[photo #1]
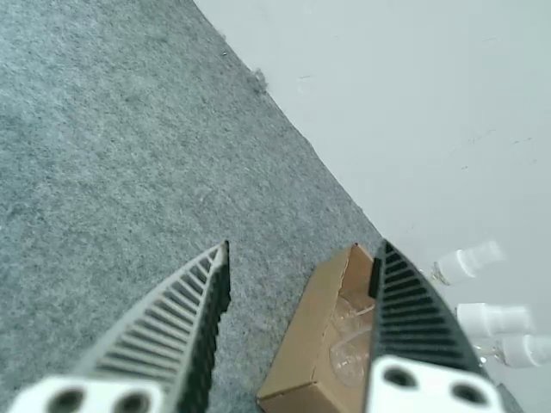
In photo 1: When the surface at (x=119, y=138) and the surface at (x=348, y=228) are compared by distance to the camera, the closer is the surface at (x=119, y=138).
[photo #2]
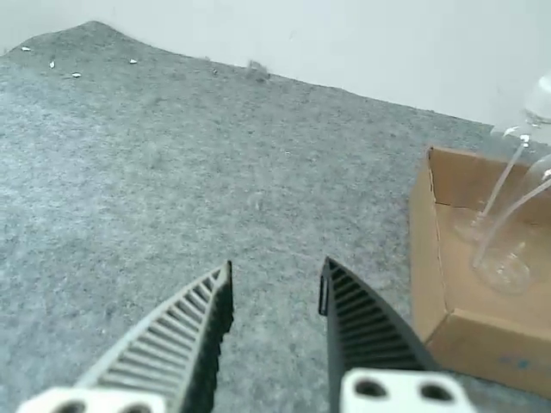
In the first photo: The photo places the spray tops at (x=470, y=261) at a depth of 33.3 cm.
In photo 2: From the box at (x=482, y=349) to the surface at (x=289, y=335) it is 11.6 cm.
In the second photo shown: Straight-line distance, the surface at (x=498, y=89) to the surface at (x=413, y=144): 15.5 cm.
